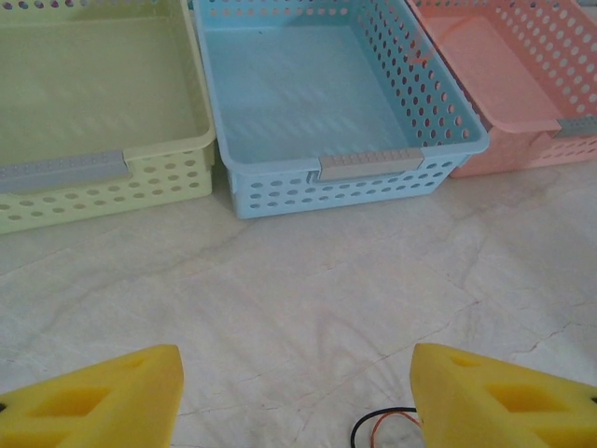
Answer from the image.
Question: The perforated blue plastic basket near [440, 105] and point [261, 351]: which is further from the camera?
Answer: The perforated blue plastic basket near [440, 105] lies farther out.

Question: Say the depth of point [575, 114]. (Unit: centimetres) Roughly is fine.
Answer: About 42 cm from the camera.

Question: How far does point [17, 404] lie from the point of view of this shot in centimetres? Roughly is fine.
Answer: Roughly 6 cm from the viewpoint.

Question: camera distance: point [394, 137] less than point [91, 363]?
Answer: no

